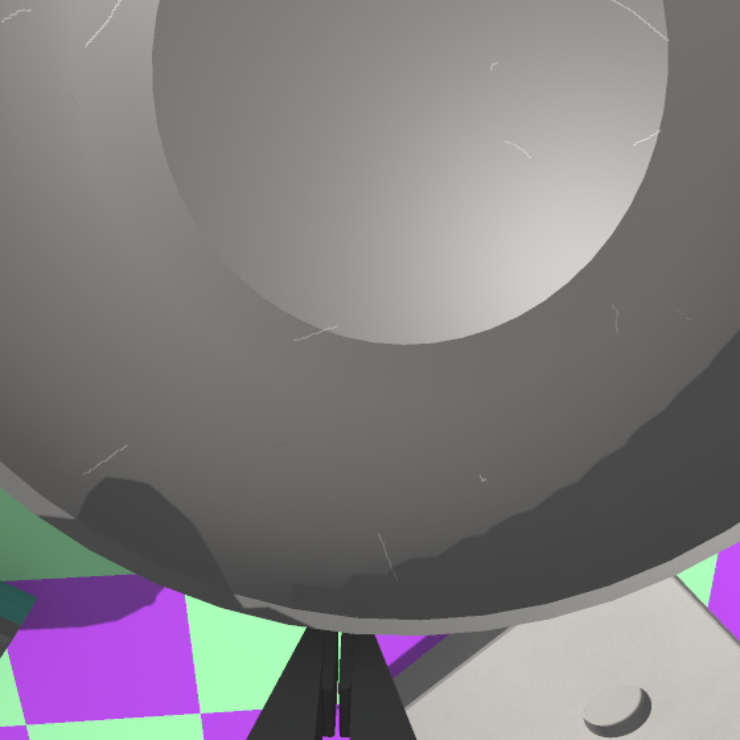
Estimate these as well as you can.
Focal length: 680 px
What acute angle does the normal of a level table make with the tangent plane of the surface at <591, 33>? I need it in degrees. 90 deg
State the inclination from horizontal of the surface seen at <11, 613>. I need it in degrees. 90 deg
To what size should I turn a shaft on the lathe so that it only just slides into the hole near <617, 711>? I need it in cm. 1.7 centimetres
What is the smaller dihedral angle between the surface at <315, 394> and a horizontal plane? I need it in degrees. 33 deg
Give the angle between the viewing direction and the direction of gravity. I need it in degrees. 20 deg
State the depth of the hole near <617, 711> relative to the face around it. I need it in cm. 0.3 centimetres
